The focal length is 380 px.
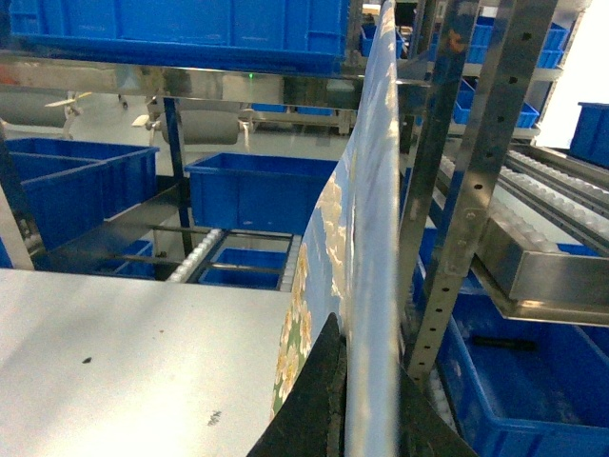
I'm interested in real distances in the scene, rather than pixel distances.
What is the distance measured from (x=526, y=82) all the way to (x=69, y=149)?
137.7cm

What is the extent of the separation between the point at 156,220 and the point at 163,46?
78.1 cm

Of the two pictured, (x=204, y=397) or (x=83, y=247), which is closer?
(x=204, y=397)

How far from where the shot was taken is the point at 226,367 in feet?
1.636

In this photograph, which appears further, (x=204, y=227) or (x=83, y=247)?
(x=204, y=227)

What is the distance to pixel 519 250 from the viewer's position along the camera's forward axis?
1.586ft

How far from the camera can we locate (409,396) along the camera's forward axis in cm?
7.0

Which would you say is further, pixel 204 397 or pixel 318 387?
pixel 204 397

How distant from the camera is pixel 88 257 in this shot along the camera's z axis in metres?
0.824

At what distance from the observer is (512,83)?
0.477 metres

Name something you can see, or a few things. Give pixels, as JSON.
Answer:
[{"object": "floral paper gift bag", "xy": [366, 239]}]

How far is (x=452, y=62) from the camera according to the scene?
1.464 ft

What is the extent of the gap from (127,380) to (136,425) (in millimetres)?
68

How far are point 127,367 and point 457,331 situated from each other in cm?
74.2

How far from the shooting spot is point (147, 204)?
42.12 inches

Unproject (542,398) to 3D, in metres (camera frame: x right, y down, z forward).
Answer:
(0.585, 0.413, 0.963)

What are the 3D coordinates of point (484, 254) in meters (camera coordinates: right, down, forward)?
(0.263, 0.028, 0.581)

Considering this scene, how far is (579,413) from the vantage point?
3.041 ft
